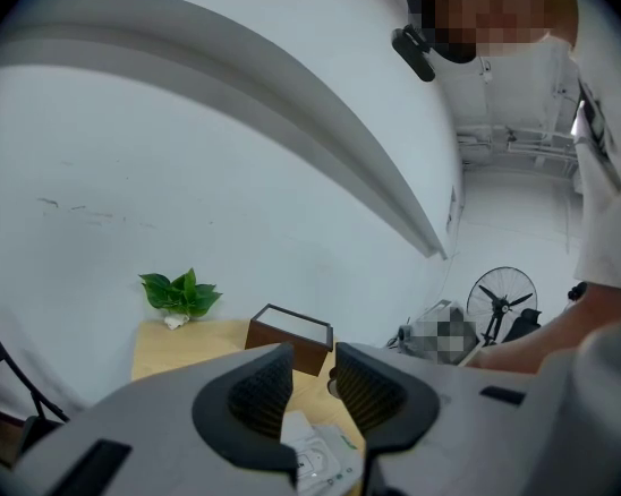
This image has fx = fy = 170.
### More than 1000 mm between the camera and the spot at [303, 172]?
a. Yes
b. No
b.

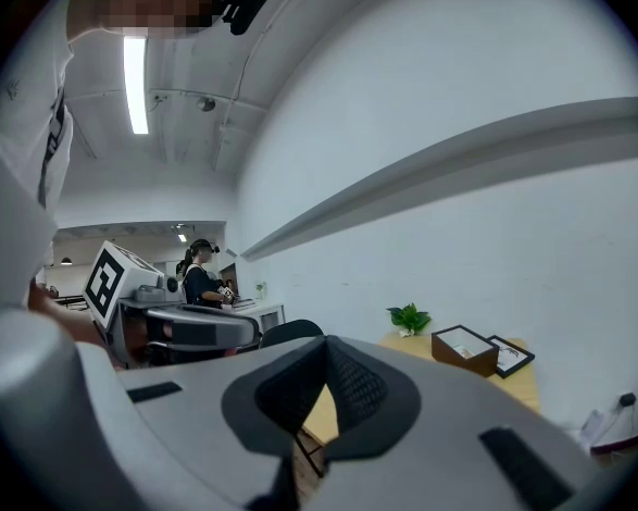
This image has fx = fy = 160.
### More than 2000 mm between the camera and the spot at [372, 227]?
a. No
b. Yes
a.

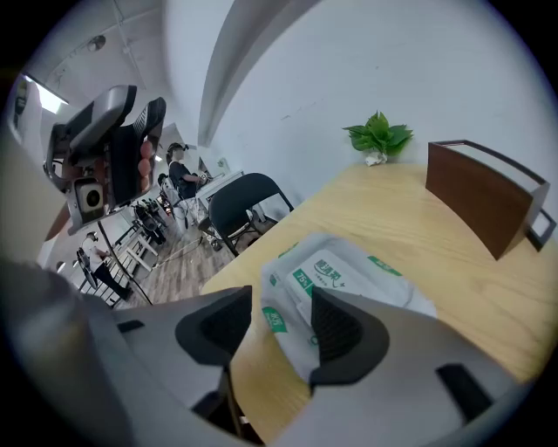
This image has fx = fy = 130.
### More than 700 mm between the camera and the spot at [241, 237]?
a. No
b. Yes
b.

